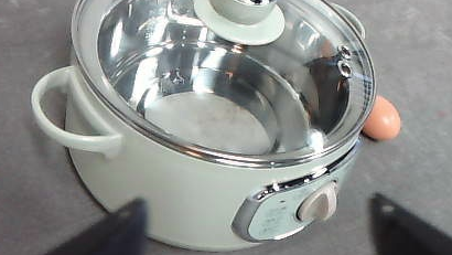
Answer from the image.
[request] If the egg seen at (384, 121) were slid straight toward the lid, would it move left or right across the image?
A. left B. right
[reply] A
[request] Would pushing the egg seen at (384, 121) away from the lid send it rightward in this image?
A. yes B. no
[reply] A
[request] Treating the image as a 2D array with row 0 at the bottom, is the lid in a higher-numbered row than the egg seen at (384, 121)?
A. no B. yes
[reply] B
